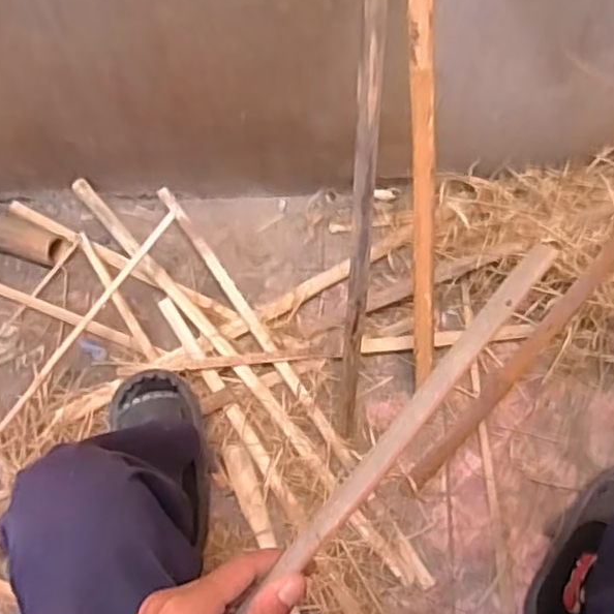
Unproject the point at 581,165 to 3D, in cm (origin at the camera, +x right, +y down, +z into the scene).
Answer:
(45.9, -22.4, 111.1)

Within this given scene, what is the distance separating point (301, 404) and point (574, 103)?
2.032 ft

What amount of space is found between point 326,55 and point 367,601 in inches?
30.21

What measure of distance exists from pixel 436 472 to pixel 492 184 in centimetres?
49.4

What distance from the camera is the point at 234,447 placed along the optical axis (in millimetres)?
1015

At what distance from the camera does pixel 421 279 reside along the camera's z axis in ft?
3.025

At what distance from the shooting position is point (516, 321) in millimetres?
1078

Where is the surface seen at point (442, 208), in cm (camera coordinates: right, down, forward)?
(22.6, -15.1, 110.4)

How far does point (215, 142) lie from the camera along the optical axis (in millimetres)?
1135

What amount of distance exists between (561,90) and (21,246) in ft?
2.993

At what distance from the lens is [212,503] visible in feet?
3.263

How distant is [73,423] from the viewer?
1.060 meters

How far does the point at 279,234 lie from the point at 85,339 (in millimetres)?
368

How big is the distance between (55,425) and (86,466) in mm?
598

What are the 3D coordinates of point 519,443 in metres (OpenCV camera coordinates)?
(0.331, 0.216, 0.986)

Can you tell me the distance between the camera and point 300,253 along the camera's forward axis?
1.184 m

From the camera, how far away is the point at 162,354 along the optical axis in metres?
1.123

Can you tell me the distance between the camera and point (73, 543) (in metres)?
0.472
